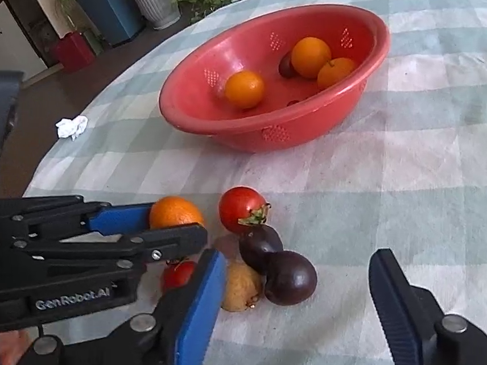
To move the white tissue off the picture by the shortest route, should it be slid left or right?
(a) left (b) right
(a) left
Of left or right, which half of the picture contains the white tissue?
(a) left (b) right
(a) left
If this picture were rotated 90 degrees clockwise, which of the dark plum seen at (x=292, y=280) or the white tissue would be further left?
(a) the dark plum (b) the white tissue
(a) the dark plum
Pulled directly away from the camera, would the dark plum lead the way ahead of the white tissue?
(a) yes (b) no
(b) no
